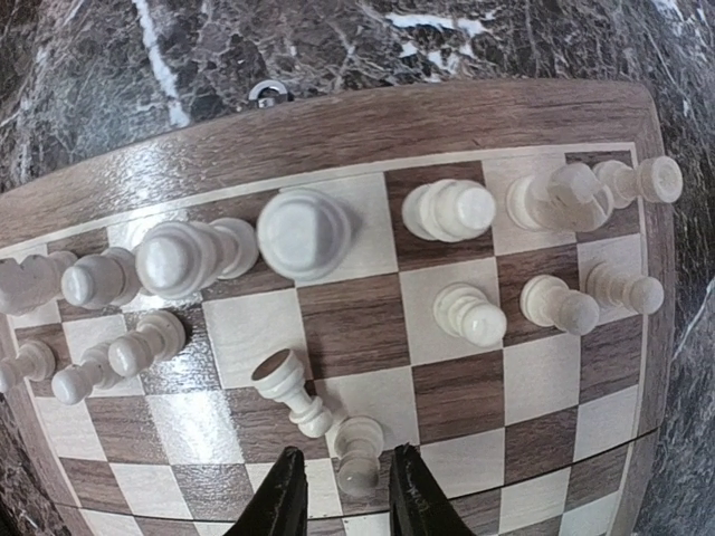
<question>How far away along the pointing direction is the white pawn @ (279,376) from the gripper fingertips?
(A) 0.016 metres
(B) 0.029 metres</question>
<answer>(A)</answer>
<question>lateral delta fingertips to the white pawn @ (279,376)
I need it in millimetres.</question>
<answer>Left: 19 millimetres</answer>
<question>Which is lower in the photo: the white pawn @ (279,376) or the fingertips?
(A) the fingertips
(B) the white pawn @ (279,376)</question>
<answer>(A)</answer>
